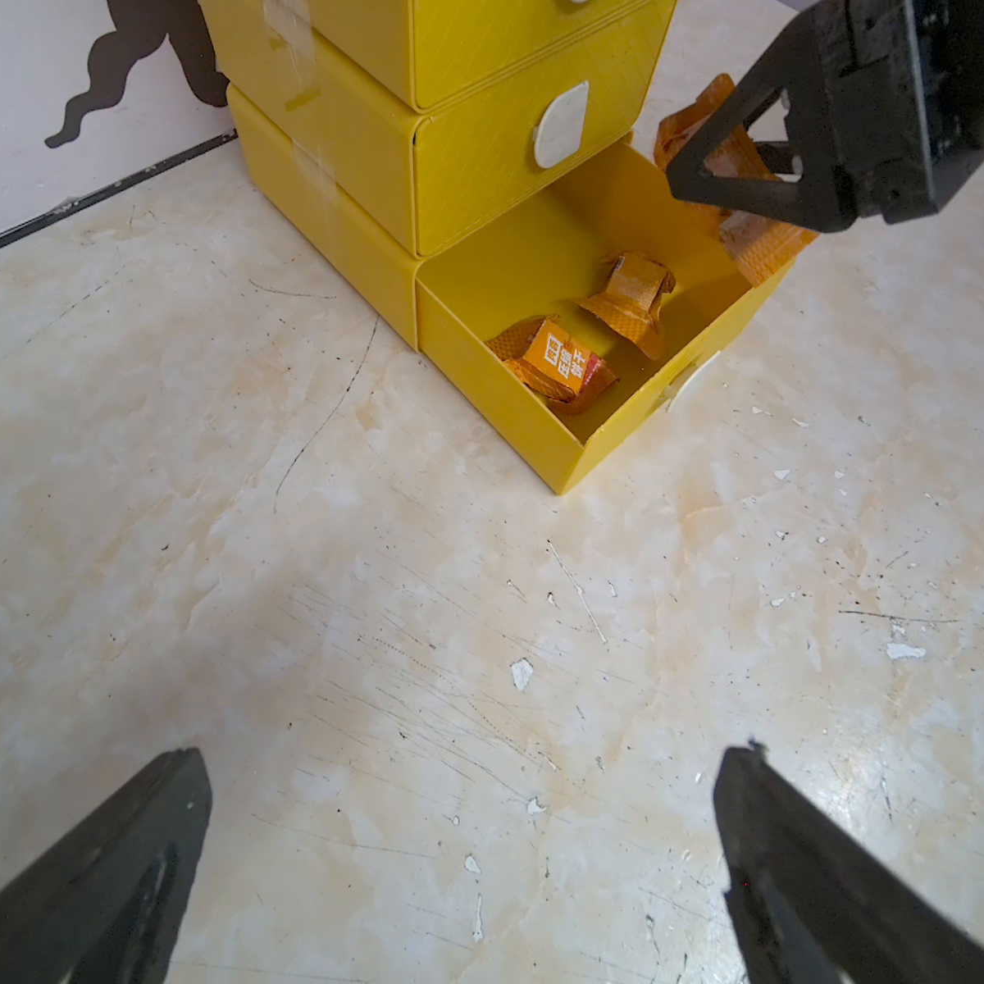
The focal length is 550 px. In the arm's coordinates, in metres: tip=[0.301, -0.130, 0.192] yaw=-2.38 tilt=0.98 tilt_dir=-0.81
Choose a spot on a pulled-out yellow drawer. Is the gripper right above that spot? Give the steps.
Pulled-out yellow drawer: pixel (520, 271)
Where the gripper would land: (443, 793)
Error right in the picture ≈ 0.054 m
Error up in the picture ≈ 0.308 m
Picture right, in the arm's axes = (cos(yaw), sin(yaw)) = (cos(-2.38), sin(-2.38)) = (-0.724, -0.690)
Picture up, in the arm's axes = (-sin(yaw), cos(yaw)) = (0.690, -0.724)
Move = error right · picture right + error up · picture up = 0.054 · (-0.724, -0.690) + 0.308 · (0.690, -0.724) = (0.173, -0.260) m
Target = tip + move = (0.301, -0.130) + (0.173, -0.260) = (0.474, -0.390) m
Distance to move = √(0.173² + (-0.260)²) = 0.312 m
Lined up (within 0.02 m)? 0.312 ≥ 0.02, so no
